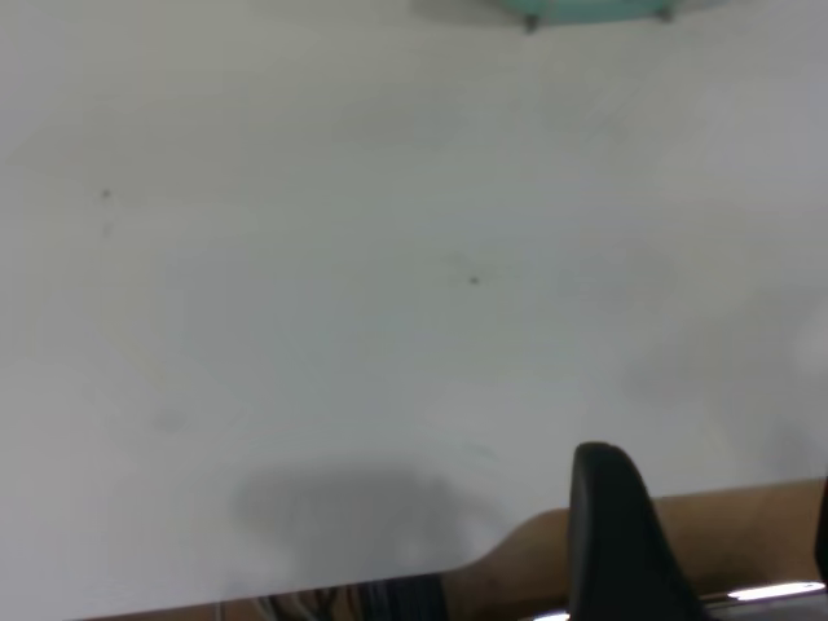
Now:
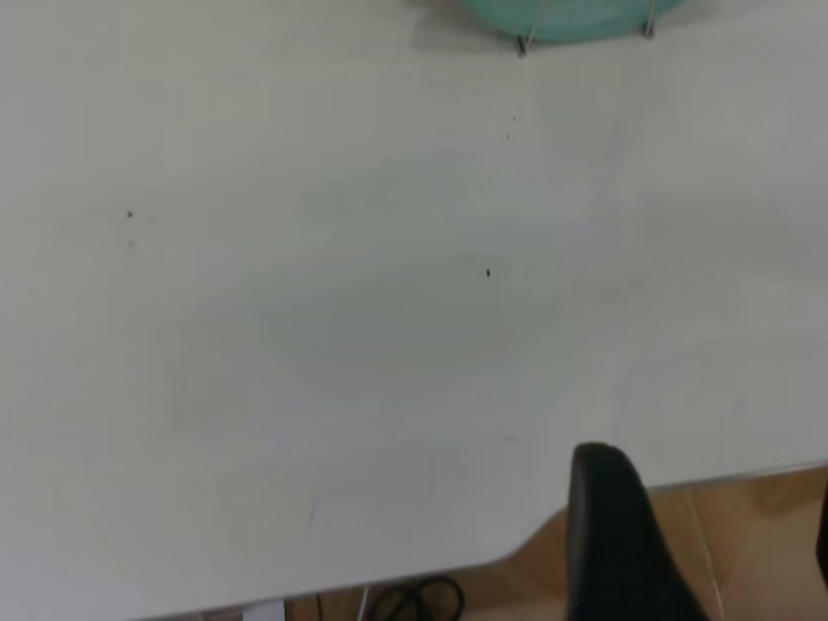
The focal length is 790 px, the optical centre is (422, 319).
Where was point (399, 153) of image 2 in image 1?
[389, 138]
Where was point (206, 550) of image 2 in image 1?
[179, 547]
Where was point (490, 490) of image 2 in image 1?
[458, 505]
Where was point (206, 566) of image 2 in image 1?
[179, 562]
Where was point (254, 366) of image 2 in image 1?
[230, 364]
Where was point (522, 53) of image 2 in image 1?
[530, 29]
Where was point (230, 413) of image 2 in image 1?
[205, 411]
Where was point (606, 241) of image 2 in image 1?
[595, 255]
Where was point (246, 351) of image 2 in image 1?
[222, 347]
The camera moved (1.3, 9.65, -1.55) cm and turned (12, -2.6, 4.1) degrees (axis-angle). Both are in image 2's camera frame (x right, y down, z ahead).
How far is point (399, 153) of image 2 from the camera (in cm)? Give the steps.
Match in image 1: (389, 138)
Lens distortion: small
Corrected for the turn = (389, 138) rotated by (-12, 2.6, -4.1) degrees = (419, 308)
Shift in y = 308 − 153 = 155 px
Pixels from centre = 308 − 319 = -11 px
Depth = (focal length × move down − pixels from centre × move ahead) / shift = (790 × 9.65 − (-11) × (-1.55)) / 155 = (7623.5 − 17.05) / 155 = 7606.45 / 155 = 49.1 cm
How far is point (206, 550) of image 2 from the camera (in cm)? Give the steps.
Match in image 1: (179, 547)
Lens distortion: small
Corrected for the turn = (179, 547) rotated by (-12, 2.6, -4.1) degrees = (222, 754)
Shift in y = 754 − 550 = 204 px
Pixels from centre = 754 − 319 = 435 px
Depth = (focal length × move down − pixels from centre × move ahead) / shift = (790 × 9.65 − 435 × (-1.55)) / 204 = (7623.5 − (-674.25)) / 204 = 8297.75 / 204 = 40.7 cm
